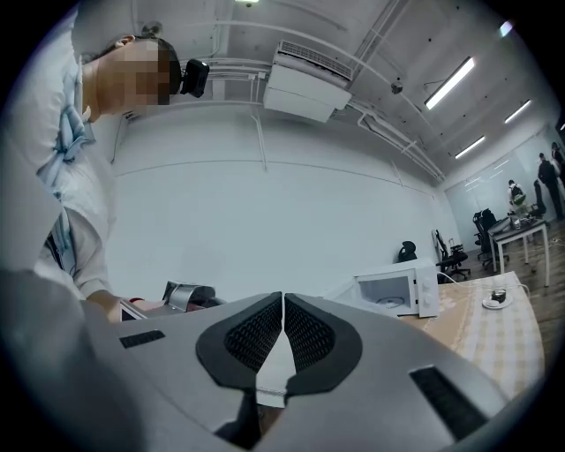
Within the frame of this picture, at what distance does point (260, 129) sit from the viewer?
1.286 m

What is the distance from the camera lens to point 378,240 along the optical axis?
4.464 feet

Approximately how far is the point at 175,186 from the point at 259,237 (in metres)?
0.831

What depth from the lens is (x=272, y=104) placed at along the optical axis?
3.917 feet

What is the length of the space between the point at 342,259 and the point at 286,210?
2.237 ft

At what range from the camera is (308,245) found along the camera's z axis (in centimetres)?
108.9

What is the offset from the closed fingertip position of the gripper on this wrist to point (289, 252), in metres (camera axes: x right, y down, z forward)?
(0.052, 0.131, 0.921)

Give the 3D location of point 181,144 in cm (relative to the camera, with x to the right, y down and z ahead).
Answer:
(-101.9, -84.1, 101.4)

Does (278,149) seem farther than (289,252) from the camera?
Yes

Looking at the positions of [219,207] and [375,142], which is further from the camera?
[375,142]

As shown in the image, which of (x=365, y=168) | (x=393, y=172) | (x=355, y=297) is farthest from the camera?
(x=393, y=172)

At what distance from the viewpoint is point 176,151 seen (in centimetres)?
98.1

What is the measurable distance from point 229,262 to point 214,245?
0.161 meters

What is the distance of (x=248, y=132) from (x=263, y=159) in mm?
425

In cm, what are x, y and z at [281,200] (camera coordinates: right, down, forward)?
(-1.9, -23.8, 113.7)

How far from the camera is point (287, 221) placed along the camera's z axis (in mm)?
1098

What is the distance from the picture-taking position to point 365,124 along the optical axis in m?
1.475

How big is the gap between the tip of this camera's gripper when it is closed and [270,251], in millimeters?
895

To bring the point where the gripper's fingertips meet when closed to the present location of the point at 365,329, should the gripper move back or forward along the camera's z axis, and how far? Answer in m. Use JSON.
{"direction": "back", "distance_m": 0.055}

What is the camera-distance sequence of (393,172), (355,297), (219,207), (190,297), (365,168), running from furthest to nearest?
1. (393,172)
2. (365,168)
3. (219,207)
4. (355,297)
5. (190,297)

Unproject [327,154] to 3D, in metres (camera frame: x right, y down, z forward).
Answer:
(0.553, -0.943, 1.524)

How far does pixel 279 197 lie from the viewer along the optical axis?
1140mm

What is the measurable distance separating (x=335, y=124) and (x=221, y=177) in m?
2.122

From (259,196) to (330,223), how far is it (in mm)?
689

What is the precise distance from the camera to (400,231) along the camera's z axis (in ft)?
5.120

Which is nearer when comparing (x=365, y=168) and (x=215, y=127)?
(x=215, y=127)

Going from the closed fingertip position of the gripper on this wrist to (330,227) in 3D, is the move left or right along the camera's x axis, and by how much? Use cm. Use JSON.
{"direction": "right", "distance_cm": 44.6}
